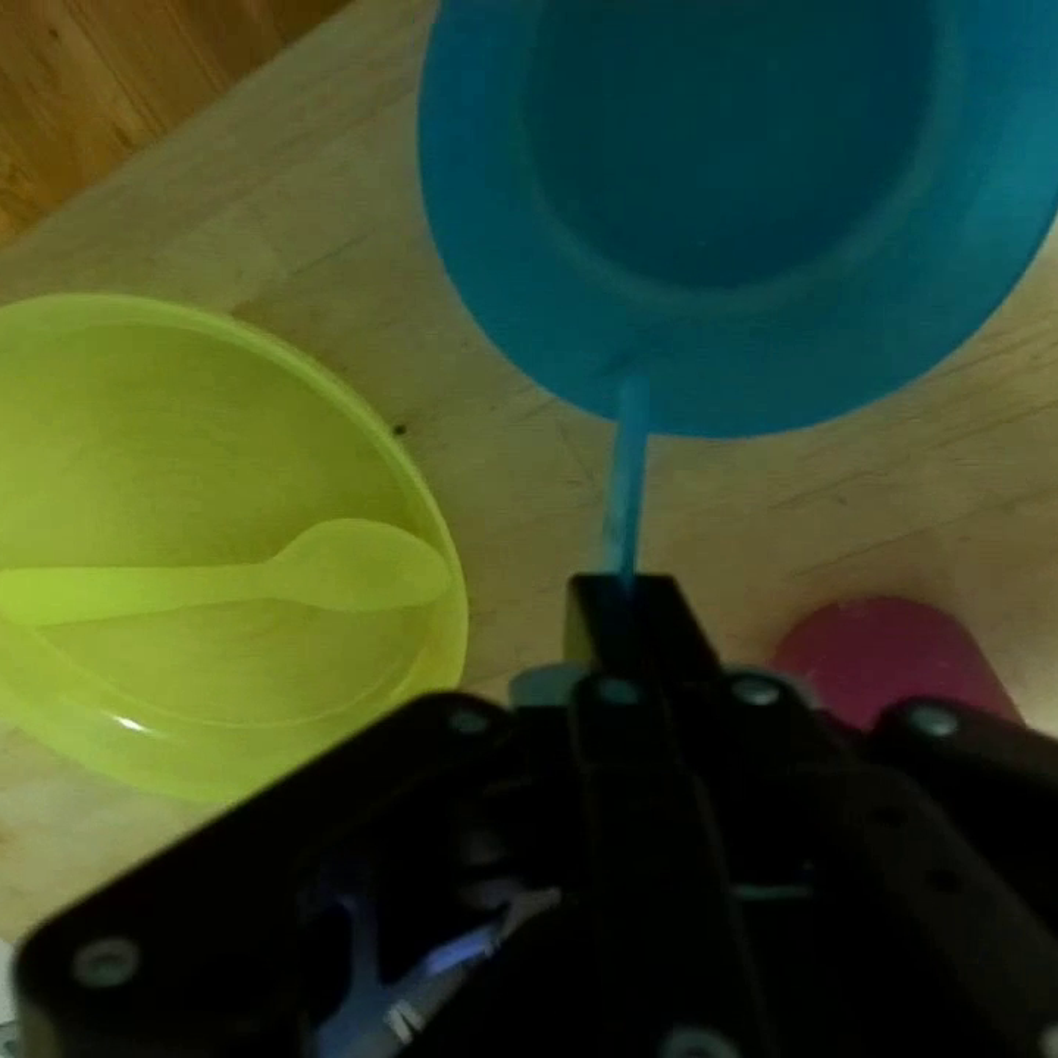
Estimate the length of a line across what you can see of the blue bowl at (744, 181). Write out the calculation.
True size ≈ 11.5 cm
Edges: (428, 218), (1052, 218)
Size in the image = 1052 - 428 = 624 px
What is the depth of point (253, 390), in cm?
30.1
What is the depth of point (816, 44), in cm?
22.9
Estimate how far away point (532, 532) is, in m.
0.312
